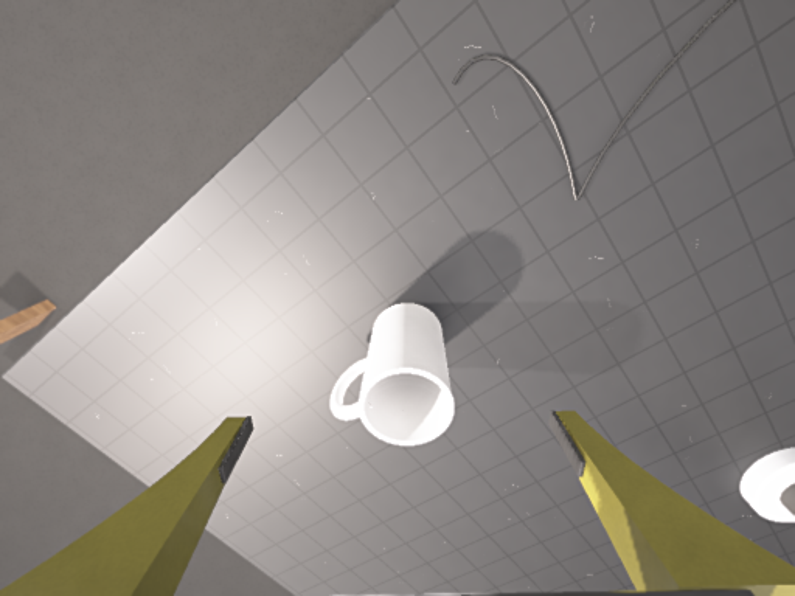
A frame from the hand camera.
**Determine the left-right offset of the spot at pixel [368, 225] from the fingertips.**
Close to 1.0 in to the left.

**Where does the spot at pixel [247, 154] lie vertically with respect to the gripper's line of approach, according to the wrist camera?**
Nudge it 2.8 in up.

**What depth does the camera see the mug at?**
Depth: 12.7 in.

